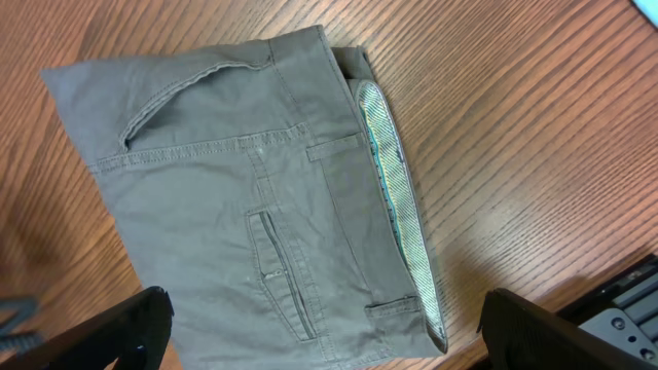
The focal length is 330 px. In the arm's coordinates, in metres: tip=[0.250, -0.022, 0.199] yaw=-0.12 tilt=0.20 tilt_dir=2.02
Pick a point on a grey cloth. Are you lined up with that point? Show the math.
Grey cloth: at (218, 134)
Spot straight below the gripper: (352, 168)
Gap right in the picture ≈ -0.115 m
Gap up in the picture ≈ 0.026 m
Picture right, in the arm's axes = (cos(yaw), sin(yaw)) = (cos(-0.12), sin(-0.12)) = (0.993, -0.120)
Picture up, in the arm's axes = (-sin(yaw), cos(yaw)) = (0.120, 0.993)
Move = gap right × picture right + gap up × picture up = -0.115 × (0.993, -0.120) + 0.026 × (0.120, 0.993) = (-0.111, 0.040) m
New position = tip + move = (0.250, -0.022) + (-0.111, 0.040) = (0.139, 0.018) m
Length of the move = √((-0.111)² + 0.040²) = 0.118 m
Lined up (within 0.02 m)? 0.118 ≥ 0.02, so no
